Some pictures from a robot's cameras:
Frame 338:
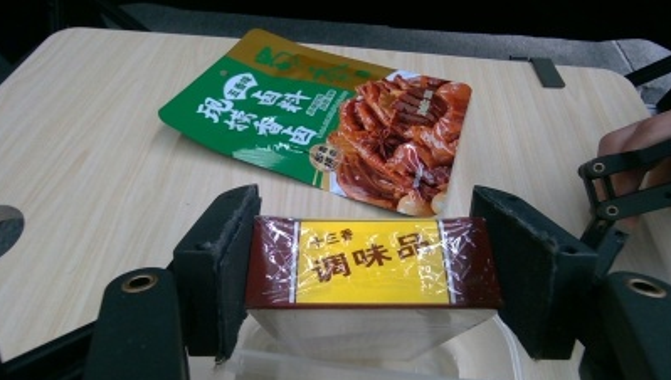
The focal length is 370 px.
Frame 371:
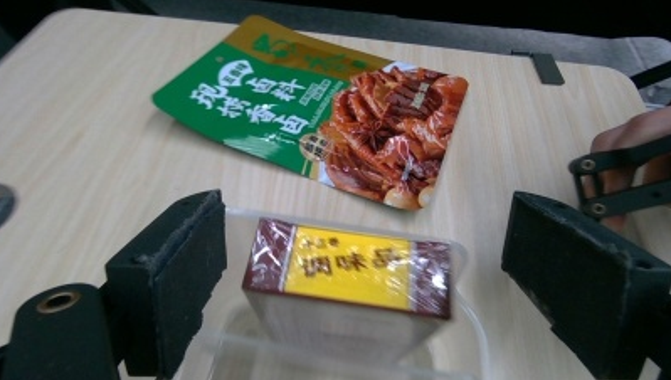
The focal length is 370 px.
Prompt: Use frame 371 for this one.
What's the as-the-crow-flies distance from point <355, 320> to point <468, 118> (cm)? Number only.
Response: 25.6

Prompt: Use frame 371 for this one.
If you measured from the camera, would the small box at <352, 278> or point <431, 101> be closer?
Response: small box at <352, 278>

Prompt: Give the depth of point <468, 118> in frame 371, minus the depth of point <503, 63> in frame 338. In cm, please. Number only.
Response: -5.8

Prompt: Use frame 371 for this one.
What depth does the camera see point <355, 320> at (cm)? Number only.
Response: 10.9

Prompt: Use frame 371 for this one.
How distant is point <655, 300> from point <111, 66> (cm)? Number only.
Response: 40.0

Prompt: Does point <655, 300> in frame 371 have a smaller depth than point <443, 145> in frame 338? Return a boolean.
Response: True

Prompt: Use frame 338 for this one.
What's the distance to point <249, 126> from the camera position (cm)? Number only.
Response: 28.9

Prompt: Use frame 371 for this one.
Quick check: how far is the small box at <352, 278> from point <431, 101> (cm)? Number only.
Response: 24.9

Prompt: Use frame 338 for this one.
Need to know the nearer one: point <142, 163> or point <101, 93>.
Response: point <142, 163>

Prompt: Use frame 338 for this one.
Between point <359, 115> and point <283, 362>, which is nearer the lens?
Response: point <283, 362>

